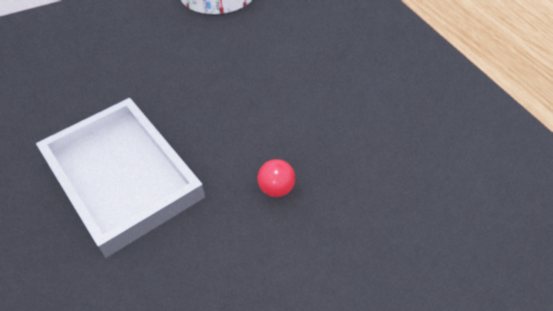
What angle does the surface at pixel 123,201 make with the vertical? About 90°.
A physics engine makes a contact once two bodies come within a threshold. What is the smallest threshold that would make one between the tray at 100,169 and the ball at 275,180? About 41 mm.
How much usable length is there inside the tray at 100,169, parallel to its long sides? About 104 mm.
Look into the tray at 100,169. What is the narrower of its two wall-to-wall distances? About 69 mm.
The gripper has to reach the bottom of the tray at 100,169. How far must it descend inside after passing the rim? About 11 mm.
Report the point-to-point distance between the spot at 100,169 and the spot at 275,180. About 141 mm.
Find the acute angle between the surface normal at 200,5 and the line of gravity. About 90°.
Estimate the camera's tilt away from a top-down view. About 39°.
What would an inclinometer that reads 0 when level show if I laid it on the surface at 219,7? About 90°.
